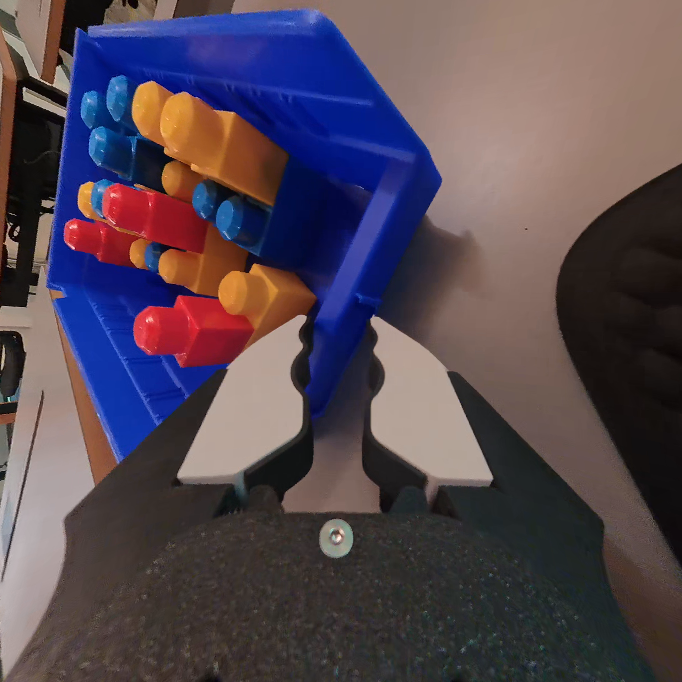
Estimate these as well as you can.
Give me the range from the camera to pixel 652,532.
~11.0 centimeters

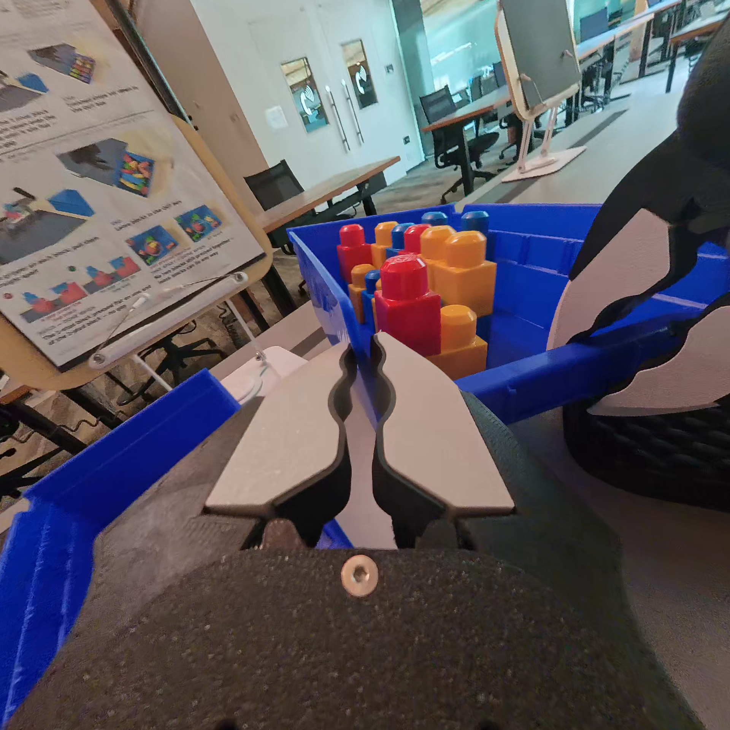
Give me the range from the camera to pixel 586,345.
~15.7 centimeters

